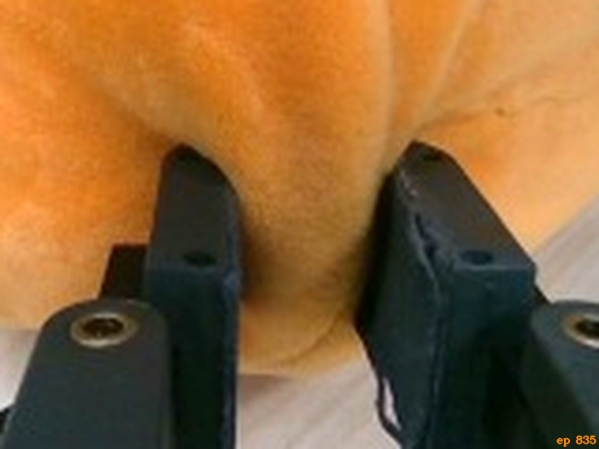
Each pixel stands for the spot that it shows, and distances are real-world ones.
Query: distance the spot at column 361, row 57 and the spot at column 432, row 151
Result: approx. 2.1 centimetres
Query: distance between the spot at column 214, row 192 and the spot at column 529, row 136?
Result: approx. 4.7 centimetres
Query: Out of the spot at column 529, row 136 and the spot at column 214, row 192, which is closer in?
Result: the spot at column 214, row 192
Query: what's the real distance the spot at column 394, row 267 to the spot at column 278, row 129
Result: approx. 2.0 centimetres
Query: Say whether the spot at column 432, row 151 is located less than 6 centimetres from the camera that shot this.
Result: no
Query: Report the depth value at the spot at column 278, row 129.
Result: approx. 8.4 centimetres
